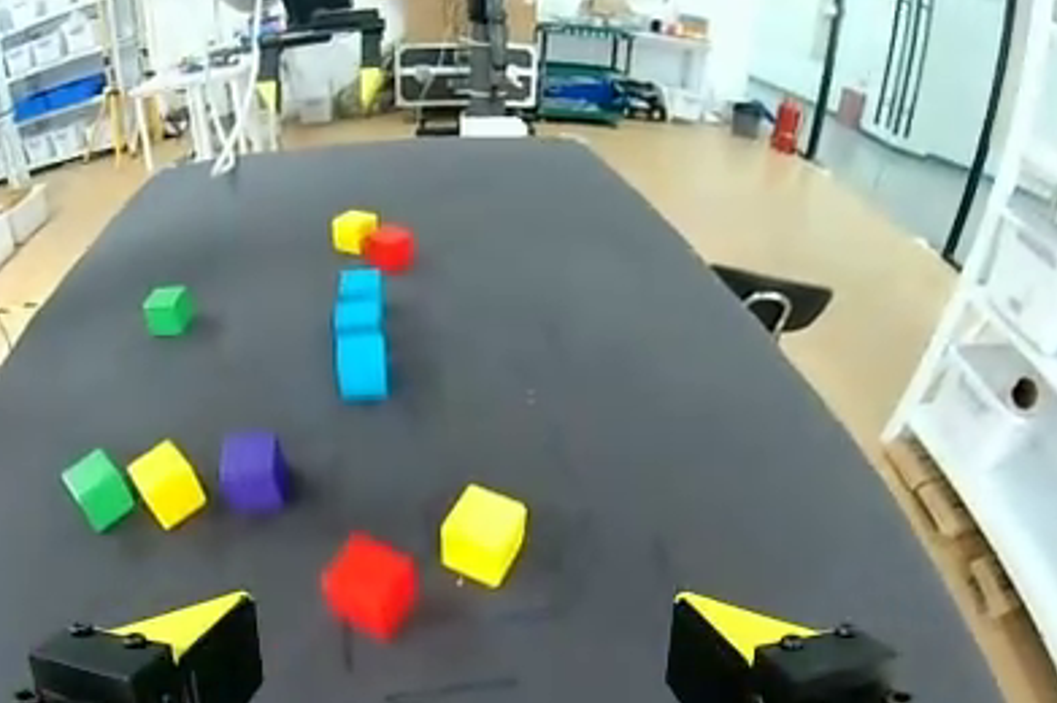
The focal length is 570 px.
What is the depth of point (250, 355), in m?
0.396
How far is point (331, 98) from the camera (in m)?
3.717
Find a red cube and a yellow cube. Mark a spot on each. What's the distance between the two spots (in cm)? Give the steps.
Red cube: pixel (369, 582), depth ≈ 23.2 cm
Yellow cube: pixel (482, 536), depth ≈ 25.2 cm
Offset in the image plane ≈ 5.1 cm
Depth offset = 25.2 - 23.2 = 2.0 cm
Total distance = √(offset in the image plane² + depth offset²) = √(5.1² + 2.0²) = 5.5 cm
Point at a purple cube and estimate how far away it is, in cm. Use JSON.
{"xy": [255, 469], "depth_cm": 27.6}
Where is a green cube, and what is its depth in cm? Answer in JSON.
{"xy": [98, 488], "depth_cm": 26.1}
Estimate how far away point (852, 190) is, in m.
3.349
